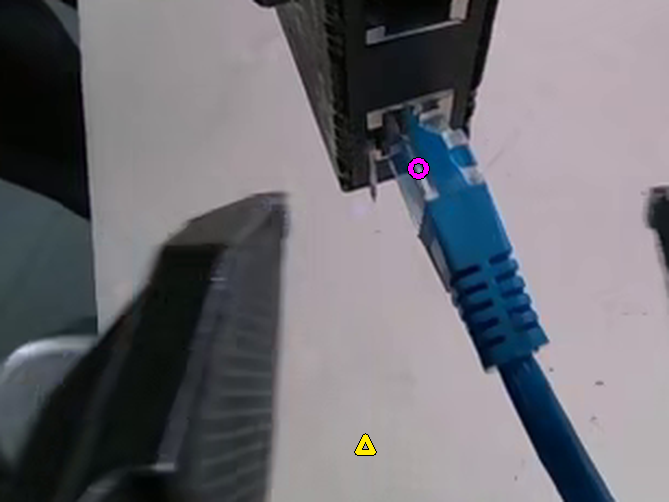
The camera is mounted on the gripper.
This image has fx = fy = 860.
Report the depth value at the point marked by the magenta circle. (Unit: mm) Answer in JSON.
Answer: {"result_mm": 101}
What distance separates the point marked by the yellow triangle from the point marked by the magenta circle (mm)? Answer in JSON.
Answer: {"result_mm": 139}
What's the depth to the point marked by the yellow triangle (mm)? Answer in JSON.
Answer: {"result_mm": 227}
